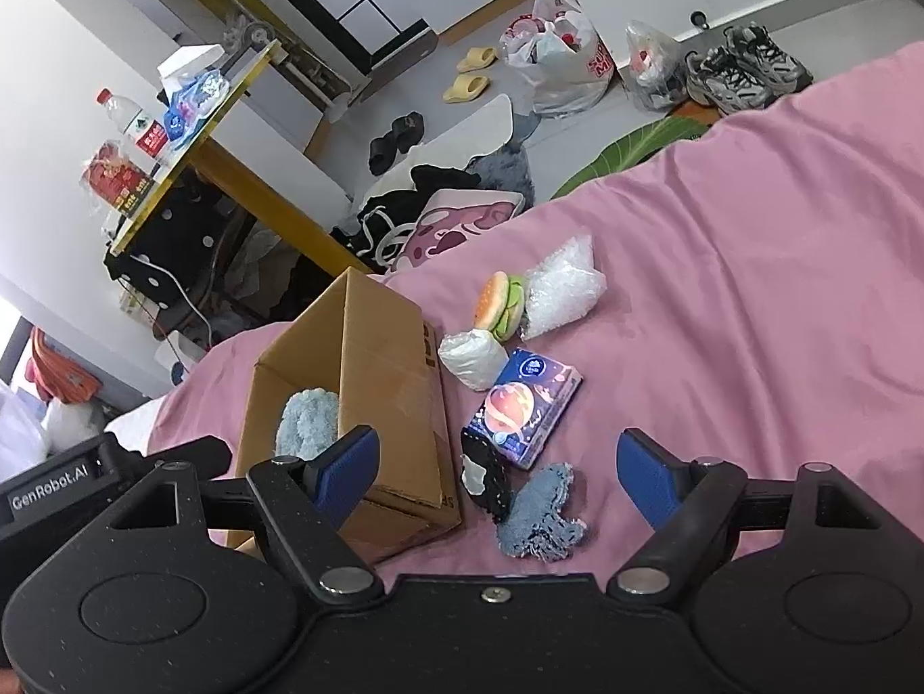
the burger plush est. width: 3.2 centimeters
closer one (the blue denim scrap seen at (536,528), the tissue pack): the blue denim scrap
